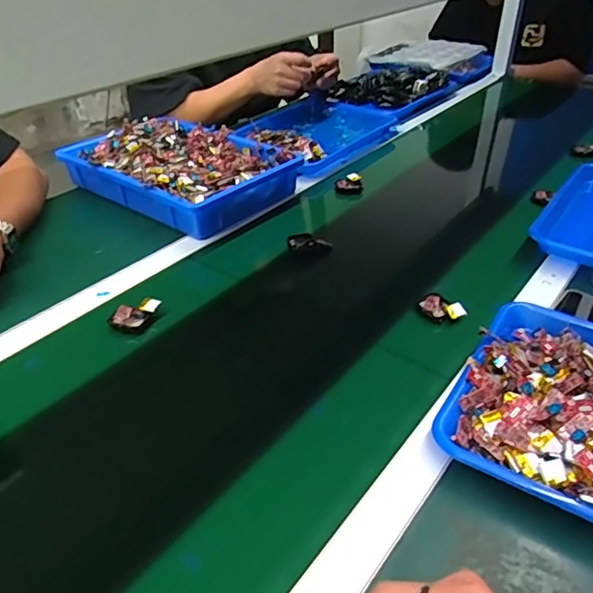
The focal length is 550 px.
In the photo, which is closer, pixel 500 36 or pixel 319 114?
pixel 319 114

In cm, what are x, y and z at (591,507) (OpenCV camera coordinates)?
(22.3, 15.9, 41.3)

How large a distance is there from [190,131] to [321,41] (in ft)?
4.324

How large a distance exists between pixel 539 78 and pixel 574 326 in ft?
4.760

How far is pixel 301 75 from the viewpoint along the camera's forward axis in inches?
43.73

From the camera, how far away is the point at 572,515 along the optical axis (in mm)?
410

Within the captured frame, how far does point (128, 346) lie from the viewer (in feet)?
2.059

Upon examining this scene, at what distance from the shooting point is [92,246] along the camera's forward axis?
792mm

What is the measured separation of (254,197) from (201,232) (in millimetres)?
115

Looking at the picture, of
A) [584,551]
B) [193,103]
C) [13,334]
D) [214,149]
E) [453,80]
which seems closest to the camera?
[584,551]

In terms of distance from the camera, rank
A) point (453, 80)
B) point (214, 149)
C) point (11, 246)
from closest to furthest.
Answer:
point (11, 246), point (214, 149), point (453, 80)

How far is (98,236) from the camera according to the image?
81.3 cm

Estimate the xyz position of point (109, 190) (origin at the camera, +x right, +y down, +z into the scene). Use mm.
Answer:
(-302, -171, 884)

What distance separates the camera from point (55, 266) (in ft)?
2.473

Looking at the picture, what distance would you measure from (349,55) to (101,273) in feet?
6.455

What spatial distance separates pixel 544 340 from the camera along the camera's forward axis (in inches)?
22.16

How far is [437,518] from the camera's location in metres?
0.432

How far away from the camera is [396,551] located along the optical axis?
41.3cm

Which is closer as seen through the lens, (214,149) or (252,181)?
(252,181)

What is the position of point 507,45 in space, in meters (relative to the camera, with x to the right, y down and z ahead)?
(0.562, -0.667, 1.453)

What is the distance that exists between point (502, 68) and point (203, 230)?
1.108 meters

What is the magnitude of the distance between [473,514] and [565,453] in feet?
0.295

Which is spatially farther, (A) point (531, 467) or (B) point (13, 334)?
(B) point (13, 334)
